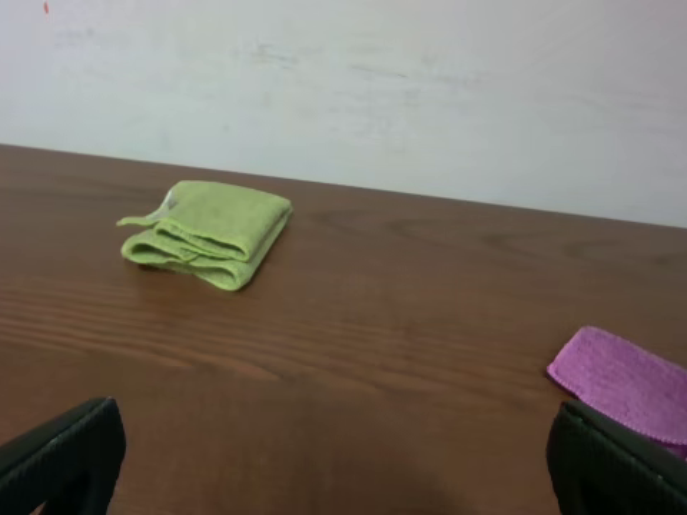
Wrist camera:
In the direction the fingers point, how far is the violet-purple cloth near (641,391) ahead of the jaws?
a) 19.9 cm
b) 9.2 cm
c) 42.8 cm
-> a
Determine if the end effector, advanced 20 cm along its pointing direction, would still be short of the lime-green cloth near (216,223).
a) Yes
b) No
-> a
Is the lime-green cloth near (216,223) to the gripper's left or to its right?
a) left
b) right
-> a
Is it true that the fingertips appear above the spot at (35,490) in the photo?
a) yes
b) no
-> a
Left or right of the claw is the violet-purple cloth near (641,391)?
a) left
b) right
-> b
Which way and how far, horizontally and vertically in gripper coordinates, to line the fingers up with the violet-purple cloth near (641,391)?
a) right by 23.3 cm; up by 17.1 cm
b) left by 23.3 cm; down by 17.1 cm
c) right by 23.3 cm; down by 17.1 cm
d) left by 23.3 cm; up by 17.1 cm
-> c
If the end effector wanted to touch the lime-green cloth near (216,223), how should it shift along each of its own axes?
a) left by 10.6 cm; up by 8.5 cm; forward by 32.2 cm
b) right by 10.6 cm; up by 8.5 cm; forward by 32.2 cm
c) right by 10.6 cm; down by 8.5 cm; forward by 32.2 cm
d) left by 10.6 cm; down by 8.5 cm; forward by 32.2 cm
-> d
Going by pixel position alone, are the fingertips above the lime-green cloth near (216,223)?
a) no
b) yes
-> a
